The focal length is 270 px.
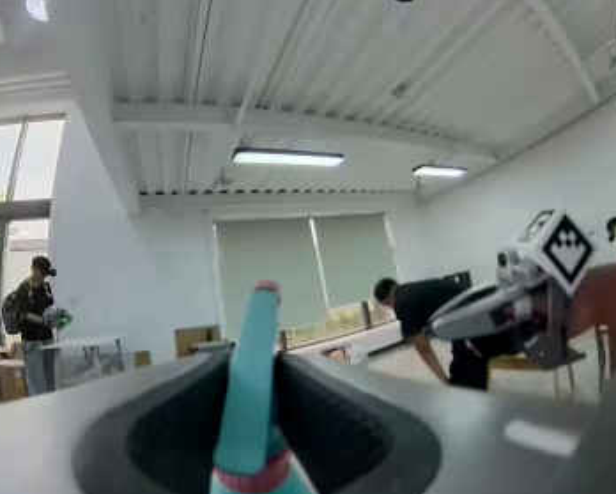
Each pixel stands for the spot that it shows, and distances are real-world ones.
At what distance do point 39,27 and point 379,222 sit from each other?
270.93 inches

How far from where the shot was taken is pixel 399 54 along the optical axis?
5.975 feet

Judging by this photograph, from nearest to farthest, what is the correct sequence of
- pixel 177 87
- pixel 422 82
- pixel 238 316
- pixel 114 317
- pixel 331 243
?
pixel 177 87 < pixel 422 82 < pixel 114 317 < pixel 238 316 < pixel 331 243

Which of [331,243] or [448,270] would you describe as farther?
[448,270]

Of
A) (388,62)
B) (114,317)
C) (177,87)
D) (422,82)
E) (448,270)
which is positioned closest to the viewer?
(177,87)

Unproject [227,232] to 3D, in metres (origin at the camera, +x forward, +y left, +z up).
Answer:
(3.909, 1.216, 0.208)

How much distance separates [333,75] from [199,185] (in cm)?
233.8

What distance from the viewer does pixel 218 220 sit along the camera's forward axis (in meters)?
3.88

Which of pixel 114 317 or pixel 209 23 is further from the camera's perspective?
pixel 114 317

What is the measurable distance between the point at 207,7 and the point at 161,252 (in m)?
3.06

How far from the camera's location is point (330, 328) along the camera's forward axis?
4.51 meters

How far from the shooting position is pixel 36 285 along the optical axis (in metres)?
1.71

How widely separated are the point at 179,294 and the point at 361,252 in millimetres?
3354

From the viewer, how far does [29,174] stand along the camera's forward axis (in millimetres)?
2714

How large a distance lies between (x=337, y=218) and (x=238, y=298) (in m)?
2.38

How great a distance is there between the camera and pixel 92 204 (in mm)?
2936

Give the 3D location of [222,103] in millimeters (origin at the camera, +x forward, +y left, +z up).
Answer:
(1971, 689, 1221)

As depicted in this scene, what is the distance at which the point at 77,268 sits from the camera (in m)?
2.69

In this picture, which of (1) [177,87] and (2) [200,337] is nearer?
(1) [177,87]

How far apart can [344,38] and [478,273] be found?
204.38 inches

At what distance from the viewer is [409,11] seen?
4.661 feet

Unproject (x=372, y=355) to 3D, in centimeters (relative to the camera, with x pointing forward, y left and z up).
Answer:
(465.4, -117.2, -189.5)

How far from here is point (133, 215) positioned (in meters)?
3.21
